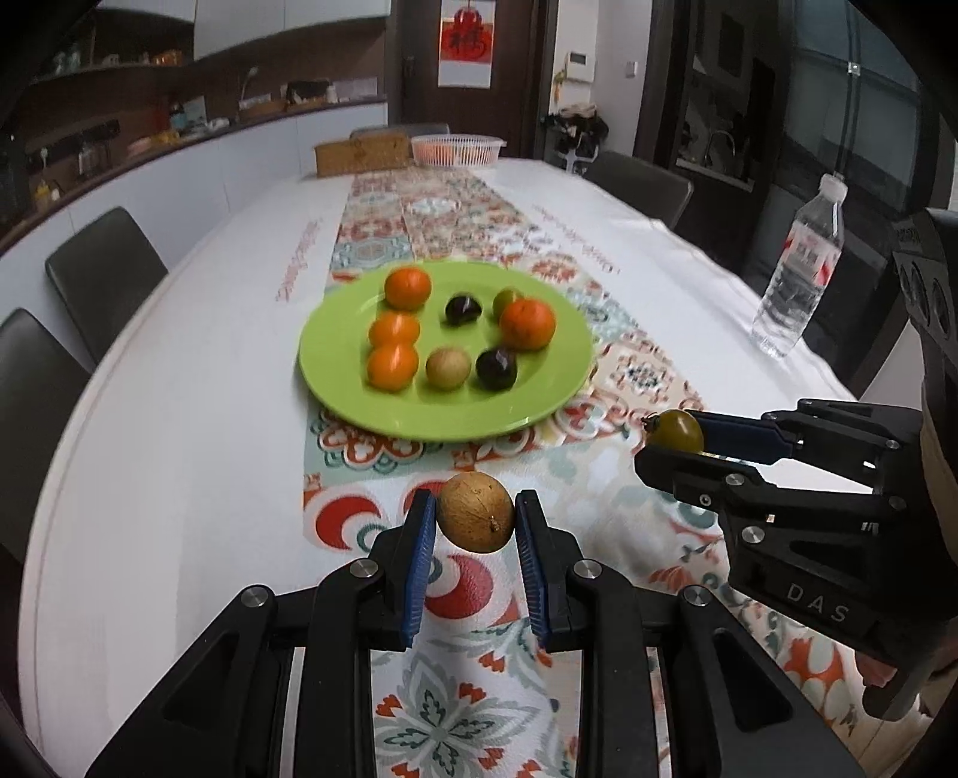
Question: Would you need to subtract from the green plate at pixel (334, 347)'s x-coordinate to reach the centre's x?
Answer: no

Question: To find the green plate at pixel (334, 347) in a copy of this photo rotated 180 degrees, should you look on the left or right?
Answer: right

